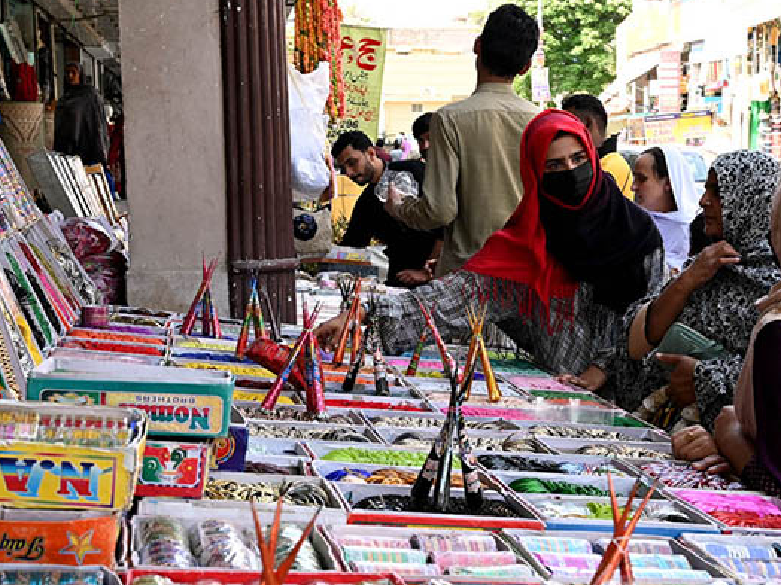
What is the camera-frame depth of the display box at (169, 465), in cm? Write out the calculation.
Edge pixels: (140, 469), (209, 469)
Real span across the view: about 13.9 cm
Span in the image = 209 - 140 = 69 px
Focal length: about 1200 px
Distance from the camera = focal length * real span / span in the image = 1200 * 13.9 / 69 = 241.7 cm
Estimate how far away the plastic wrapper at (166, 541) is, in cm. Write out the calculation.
Edge pixels: (137, 550), (191, 551)
Real span across the view: about 9.7 cm
Span in the image = sqrt((191 - 137)^2 + (551 - 550)^2) = 54 px
Distance from the camera = focal length * real span / span in the image = 1200 * 9.7 / 54 = 215.6 cm
